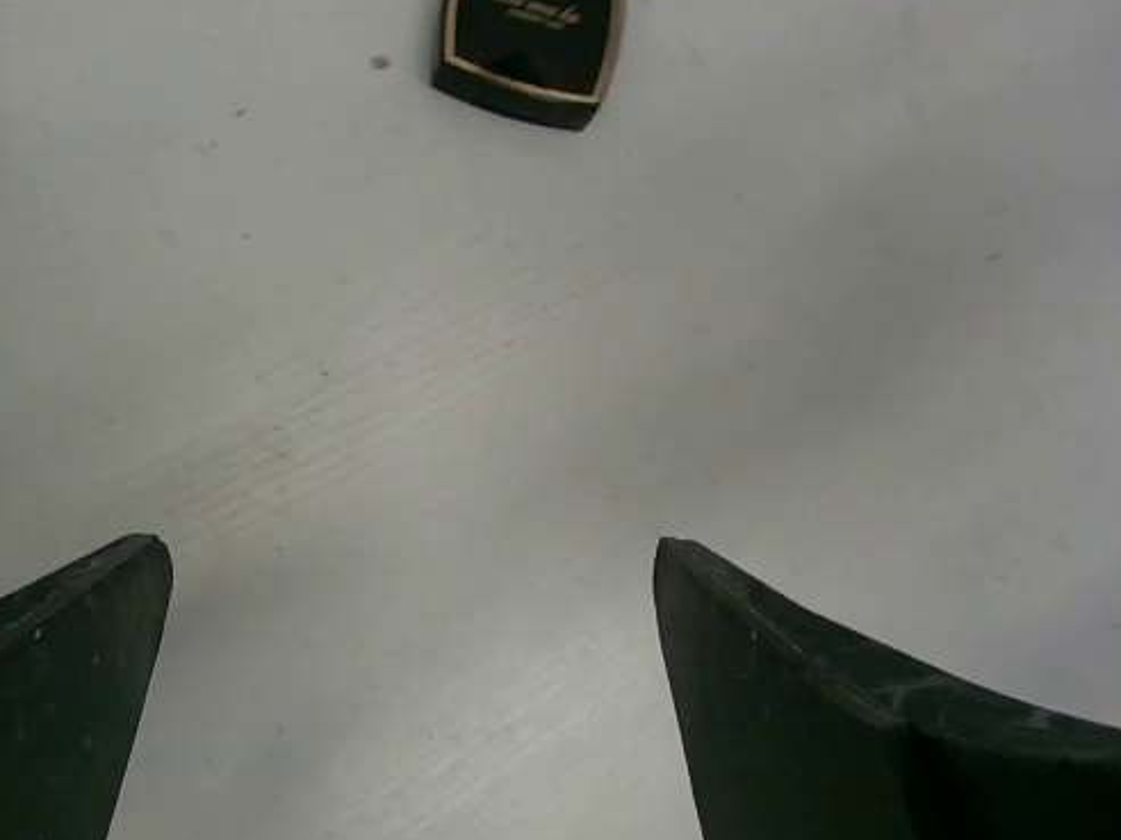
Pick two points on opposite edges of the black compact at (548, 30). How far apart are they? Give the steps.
Actual size ~ 6.6 cm
Edges: (445, 1), (618, 50)
Size in the image = sqrt((618 - 445)**2 + (50 - 1)**2) = 180 px
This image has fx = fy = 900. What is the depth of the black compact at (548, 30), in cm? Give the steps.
Depth = focal length * actual size / size in the image = 900 * 6.6 / 180 = 33.0 cm
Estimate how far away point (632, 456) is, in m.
0.331
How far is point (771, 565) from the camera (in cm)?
33.7
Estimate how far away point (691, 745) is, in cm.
12.9
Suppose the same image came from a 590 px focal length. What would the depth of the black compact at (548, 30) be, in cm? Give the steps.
Depth = focal length * actual size / size in the image = 590 * 6.6 / 180 = 21.6 cm
